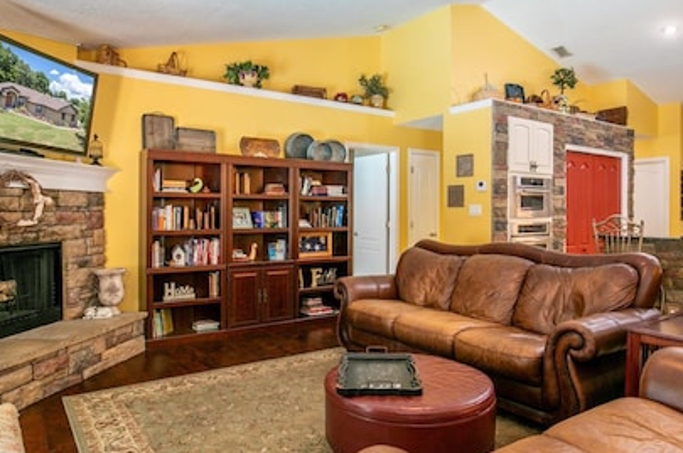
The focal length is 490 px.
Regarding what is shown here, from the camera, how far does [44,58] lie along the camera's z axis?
3.54m

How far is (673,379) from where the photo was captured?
75.9 inches

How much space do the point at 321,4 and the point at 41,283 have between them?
3.34 meters

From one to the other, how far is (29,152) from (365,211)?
3814mm

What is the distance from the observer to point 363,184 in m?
6.47

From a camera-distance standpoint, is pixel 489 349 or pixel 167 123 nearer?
pixel 489 349

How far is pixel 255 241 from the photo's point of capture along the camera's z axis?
533cm

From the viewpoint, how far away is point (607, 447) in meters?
1.60

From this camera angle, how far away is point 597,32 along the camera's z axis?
227 inches

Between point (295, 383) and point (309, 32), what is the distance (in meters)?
3.74

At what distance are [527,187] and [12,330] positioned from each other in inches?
193

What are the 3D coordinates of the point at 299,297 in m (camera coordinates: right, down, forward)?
(-0.45, 0.76, 5.38)

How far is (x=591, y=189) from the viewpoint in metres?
6.25

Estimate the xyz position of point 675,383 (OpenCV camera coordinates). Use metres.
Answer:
(1.30, 0.61, 1.92)

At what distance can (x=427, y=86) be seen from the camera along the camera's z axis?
5764 millimetres

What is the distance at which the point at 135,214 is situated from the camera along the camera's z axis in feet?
15.2

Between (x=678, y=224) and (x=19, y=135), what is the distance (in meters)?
8.28

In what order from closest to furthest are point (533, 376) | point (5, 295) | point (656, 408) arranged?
1. point (656, 408)
2. point (533, 376)
3. point (5, 295)

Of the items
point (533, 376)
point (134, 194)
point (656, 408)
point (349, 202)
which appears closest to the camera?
point (656, 408)

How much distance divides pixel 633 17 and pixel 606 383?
456 centimetres

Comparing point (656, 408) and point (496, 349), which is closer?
point (656, 408)

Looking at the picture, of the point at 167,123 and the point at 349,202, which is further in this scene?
the point at 349,202

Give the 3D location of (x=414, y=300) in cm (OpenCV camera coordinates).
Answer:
(59, 60, 403)
